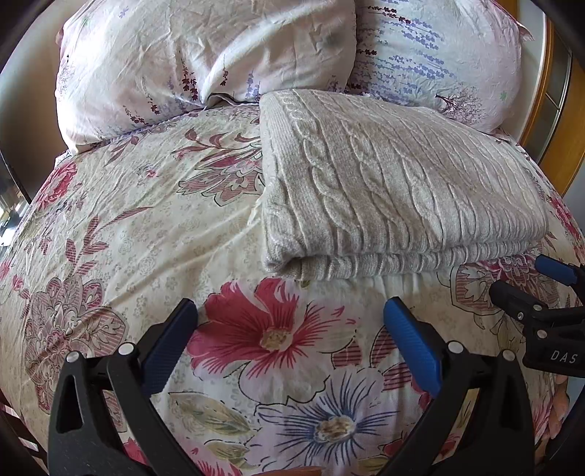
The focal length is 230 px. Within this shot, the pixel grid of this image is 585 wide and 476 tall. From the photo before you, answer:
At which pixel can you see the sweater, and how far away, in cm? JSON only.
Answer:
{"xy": [395, 183], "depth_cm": 11.7}

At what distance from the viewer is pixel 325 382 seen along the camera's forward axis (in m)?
0.09

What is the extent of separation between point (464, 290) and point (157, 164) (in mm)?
293

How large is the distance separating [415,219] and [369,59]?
1.004ft

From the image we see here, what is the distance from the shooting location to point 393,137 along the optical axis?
0.417ft

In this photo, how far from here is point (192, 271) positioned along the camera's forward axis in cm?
12.2

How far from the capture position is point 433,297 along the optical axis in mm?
113

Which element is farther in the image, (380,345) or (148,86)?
(148,86)

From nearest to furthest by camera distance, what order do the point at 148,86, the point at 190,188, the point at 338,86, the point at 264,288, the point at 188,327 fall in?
1. the point at 188,327
2. the point at 264,288
3. the point at 190,188
4. the point at 148,86
5. the point at 338,86

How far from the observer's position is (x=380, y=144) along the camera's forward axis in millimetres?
121

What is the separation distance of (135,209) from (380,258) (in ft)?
0.62

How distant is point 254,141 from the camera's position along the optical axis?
0.21 meters

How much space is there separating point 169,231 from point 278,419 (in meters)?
0.13

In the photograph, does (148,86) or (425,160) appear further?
(148,86)

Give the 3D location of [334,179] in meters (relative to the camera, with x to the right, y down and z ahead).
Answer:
(0.022, -0.031, 0.113)

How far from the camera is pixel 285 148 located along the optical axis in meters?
0.12

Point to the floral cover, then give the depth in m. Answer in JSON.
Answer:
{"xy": [121, 238], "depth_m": 0.137}

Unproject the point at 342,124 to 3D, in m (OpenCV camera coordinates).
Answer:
(0.033, -0.073, 0.127)

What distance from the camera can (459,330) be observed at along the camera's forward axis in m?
0.10
